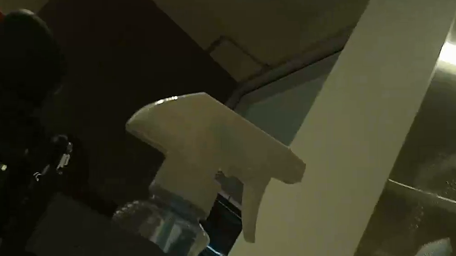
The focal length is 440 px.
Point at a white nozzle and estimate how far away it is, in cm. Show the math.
Pixel: (204, 140)
Edge pixels: (137, 112), (263, 193)
Apparent size = sqrt((263 - 137)^2 + (193 - 112)^2) = 150 px
True size ≈ 8.0 cm
Distance from the camera = focal length * true size / apparent size = 440 * 8.0 / 150 = 23.5 cm
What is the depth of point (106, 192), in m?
1.853
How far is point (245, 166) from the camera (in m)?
0.232
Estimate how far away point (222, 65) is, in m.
2.218
